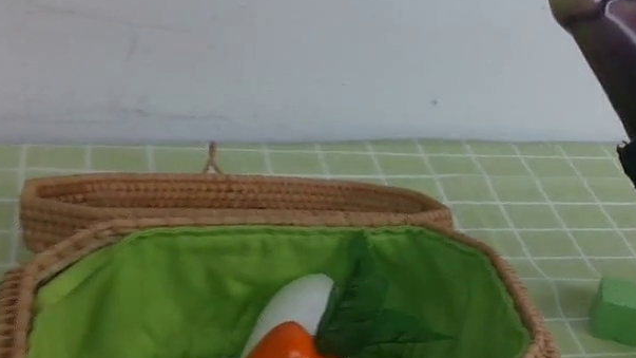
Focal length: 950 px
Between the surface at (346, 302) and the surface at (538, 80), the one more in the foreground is the surface at (346, 302).
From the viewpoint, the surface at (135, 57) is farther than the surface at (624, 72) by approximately forty-four centimetres.
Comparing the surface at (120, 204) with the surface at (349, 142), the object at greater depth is the surface at (349, 142).
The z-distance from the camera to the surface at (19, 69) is seventy-six centimetres.
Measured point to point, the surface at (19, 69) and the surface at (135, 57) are nine centimetres apart.
